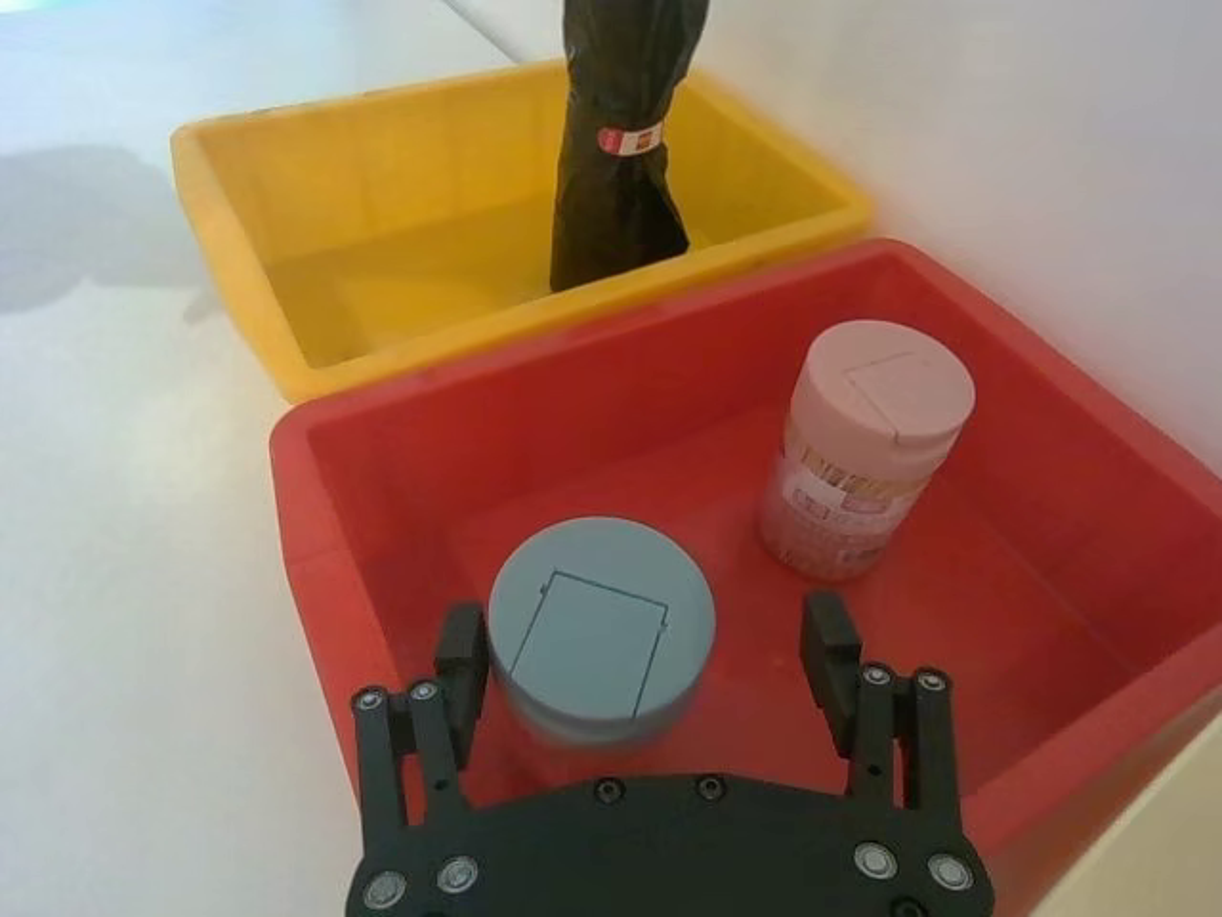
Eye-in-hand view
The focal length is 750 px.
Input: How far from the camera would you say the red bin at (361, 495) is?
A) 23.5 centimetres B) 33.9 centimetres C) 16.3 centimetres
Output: A)
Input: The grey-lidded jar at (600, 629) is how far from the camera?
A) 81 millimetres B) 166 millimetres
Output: B)
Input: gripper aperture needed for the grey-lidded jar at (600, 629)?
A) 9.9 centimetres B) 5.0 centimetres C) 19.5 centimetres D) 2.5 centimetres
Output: B)
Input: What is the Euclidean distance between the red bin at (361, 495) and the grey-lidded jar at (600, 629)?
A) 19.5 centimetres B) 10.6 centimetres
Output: B)
